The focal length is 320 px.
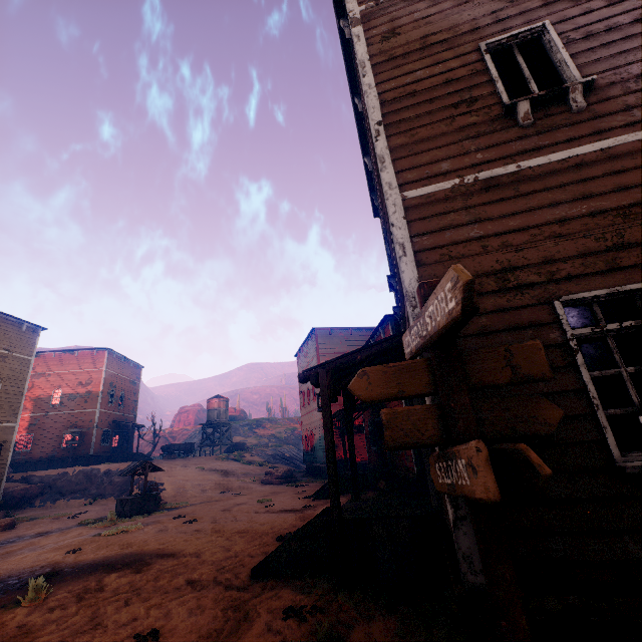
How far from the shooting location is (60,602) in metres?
5.88

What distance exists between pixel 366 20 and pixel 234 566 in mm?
10612

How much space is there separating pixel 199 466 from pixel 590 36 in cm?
3280

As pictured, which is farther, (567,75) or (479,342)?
(567,75)

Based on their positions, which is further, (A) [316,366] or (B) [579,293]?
(A) [316,366]

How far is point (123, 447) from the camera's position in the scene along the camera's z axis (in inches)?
1384

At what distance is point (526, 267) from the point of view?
3334 mm

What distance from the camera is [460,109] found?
13.8ft

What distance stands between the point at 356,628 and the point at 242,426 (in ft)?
171

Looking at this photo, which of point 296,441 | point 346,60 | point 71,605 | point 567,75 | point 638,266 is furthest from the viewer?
point 296,441

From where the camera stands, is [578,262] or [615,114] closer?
[578,262]

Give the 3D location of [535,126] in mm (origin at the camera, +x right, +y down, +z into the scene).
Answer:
(2551, -2312, 3824)

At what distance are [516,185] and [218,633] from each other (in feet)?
22.6

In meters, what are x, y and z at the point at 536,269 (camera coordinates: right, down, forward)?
(2.21, -0.53, 3.29)

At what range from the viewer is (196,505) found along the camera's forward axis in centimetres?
1633

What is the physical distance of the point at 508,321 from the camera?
320 centimetres

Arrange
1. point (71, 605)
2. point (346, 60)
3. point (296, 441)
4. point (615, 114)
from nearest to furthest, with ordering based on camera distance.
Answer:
point (615, 114), point (71, 605), point (346, 60), point (296, 441)

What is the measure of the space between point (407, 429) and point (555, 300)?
2.14m

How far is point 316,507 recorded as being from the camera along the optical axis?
39.1 ft

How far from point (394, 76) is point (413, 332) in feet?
13.8

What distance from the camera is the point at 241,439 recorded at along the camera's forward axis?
47719mm

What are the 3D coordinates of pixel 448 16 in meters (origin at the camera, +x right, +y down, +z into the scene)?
(1.92, -4.58, 4.83)

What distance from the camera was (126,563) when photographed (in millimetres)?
7812
